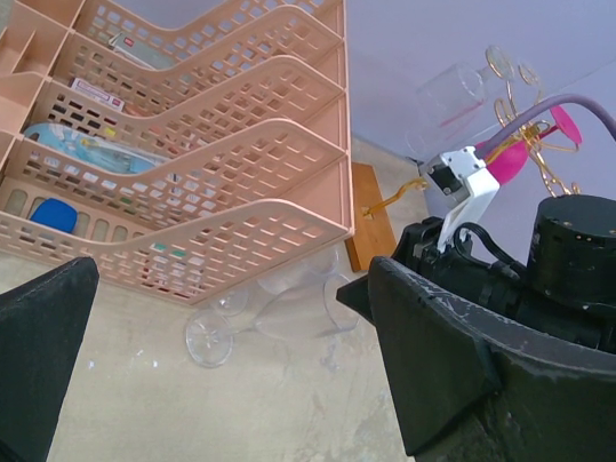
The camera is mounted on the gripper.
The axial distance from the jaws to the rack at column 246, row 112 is 309 mm.
